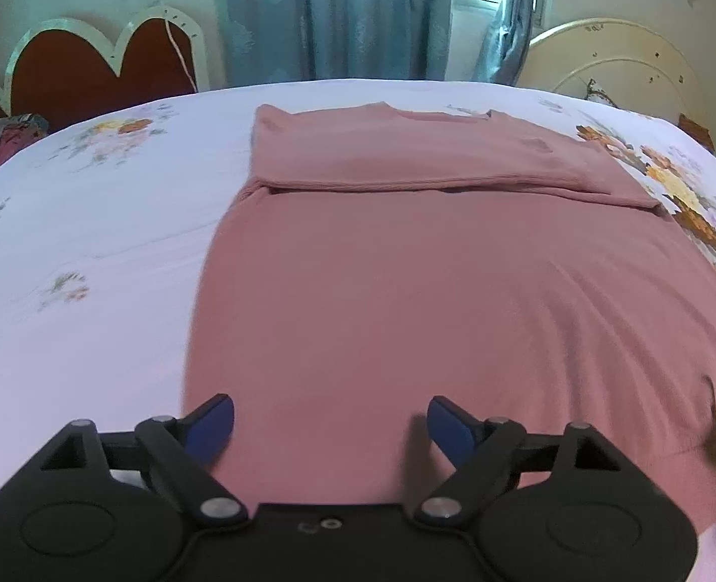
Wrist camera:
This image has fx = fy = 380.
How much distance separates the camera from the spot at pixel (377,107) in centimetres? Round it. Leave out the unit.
48

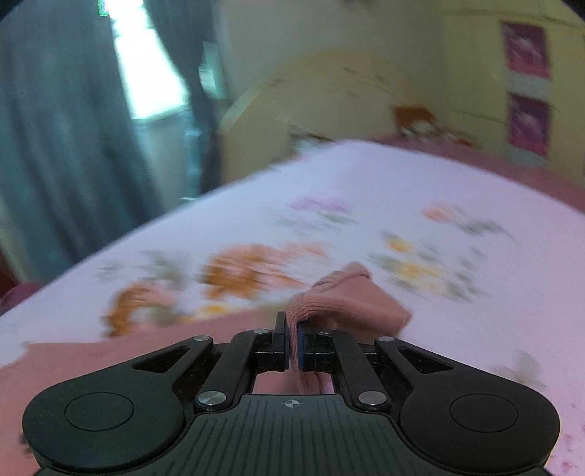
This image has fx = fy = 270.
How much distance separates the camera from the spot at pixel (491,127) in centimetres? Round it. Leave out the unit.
169

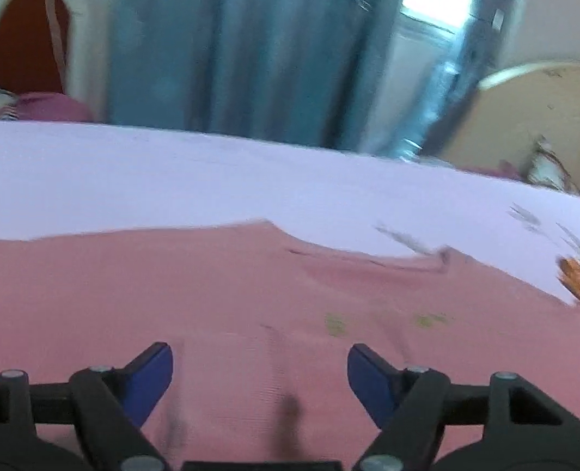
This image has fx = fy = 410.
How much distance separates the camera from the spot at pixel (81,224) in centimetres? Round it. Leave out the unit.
29

